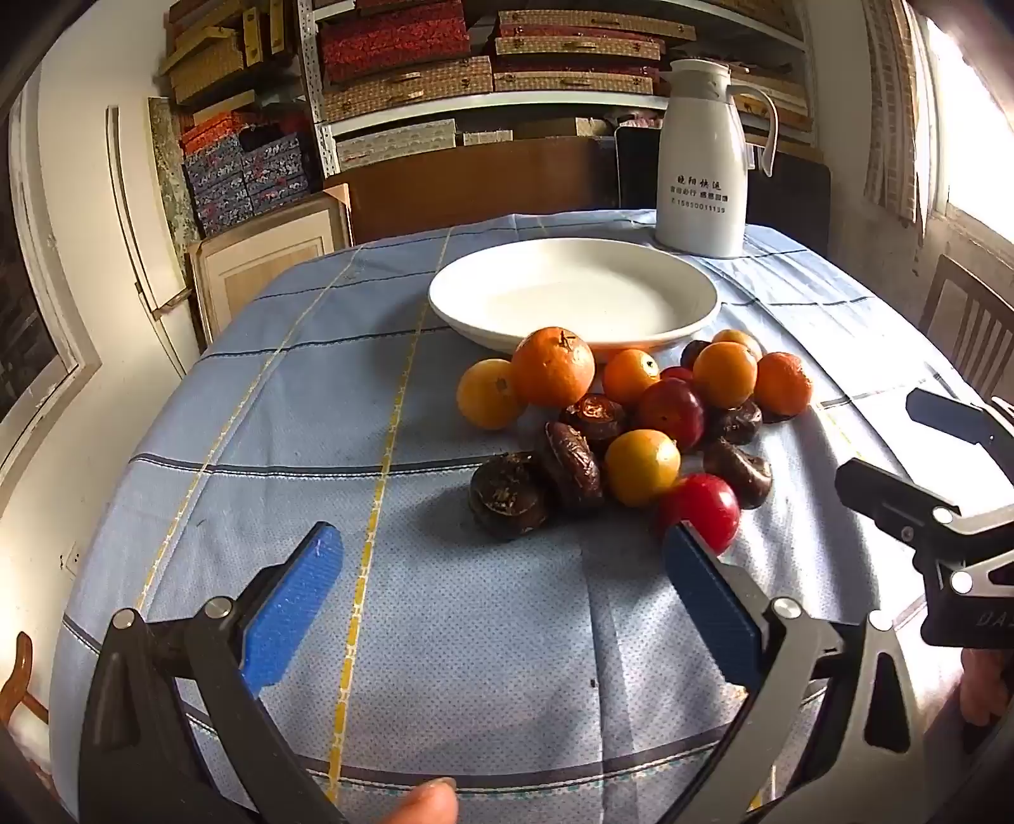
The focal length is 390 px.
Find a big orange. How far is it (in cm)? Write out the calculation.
Position in the image: (551, 364)
Edges: (511, 367), (594, 367)
Apparent span = 594 − 511 = 83 px
Physical span ≈ 4.4 cm
Distance from the camera = focal length × physical span ÷ apparent span = 390 × 4.4 ÷ 83 = 20.7 cm
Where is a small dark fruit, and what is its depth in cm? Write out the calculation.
Position in the image: (508, 502)
Edges: (494, 457), (519, 536)
Apparent span = √((519 − 494)² + (536 − 457)²) = 83 px
Physical span ≈ 3.8 cm
Distance from the camera = focal length × physical span ÷ apparent span = 390 × 3.8 ÷ 83 = 17.9 cm
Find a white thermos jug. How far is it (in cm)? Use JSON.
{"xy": [702, 149], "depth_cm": 37.4}
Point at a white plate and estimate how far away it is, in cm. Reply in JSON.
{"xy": [621, 296], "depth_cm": 35.0}
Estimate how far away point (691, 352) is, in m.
0.230
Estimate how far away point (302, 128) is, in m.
0.941
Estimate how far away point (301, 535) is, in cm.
18.6
